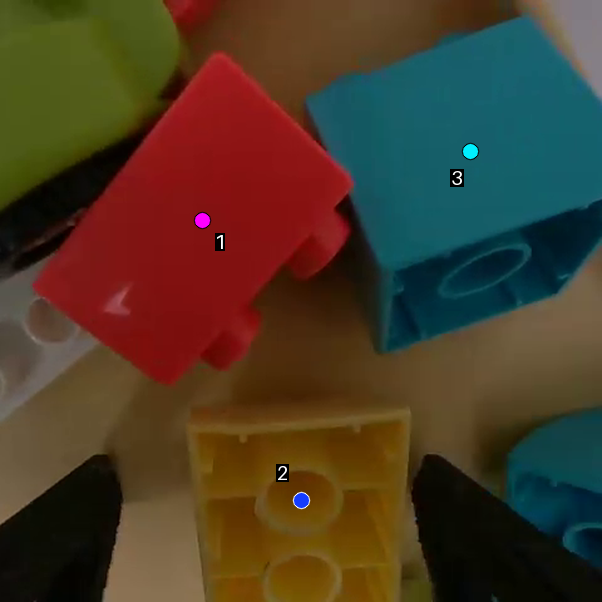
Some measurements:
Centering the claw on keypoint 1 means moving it 7 mm left and 58 mm up.
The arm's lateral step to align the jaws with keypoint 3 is 25 mm right.
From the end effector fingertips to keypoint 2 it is 18 mm.
